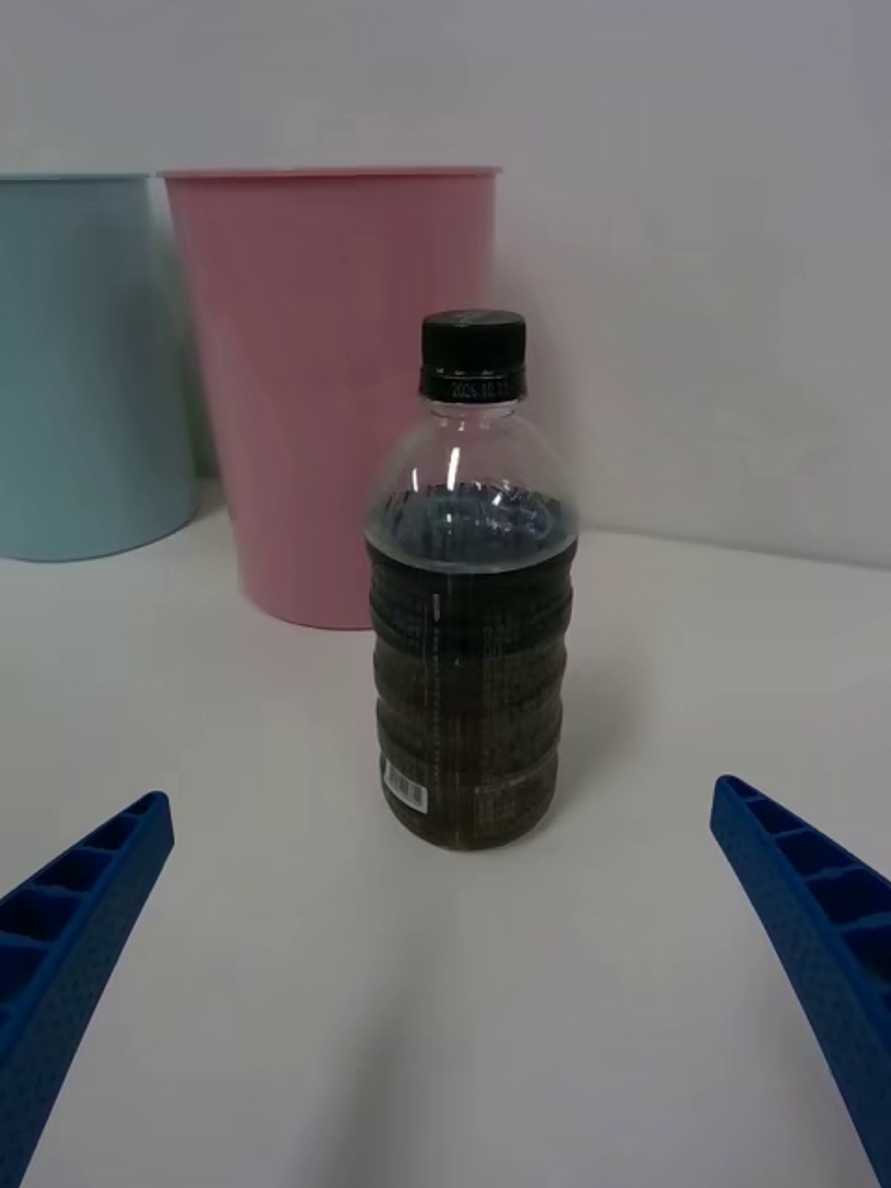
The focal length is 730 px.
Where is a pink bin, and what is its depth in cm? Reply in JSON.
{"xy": [325, 392], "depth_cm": 34.0}
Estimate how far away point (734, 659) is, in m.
0.379
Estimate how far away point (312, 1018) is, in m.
0.219
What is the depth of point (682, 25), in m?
0.368
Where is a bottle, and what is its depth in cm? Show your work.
Location: (466, 632)
Opposite edges: (369, 571), (573, 590)
Size in the image = √((573 − 369)² + (590 − 571)²) = 205 px
Actual size ≈ 6.5 cm
Depth = focal length × actual size / size in the image = 730 × 6.5 / 205 = 23.1 cm
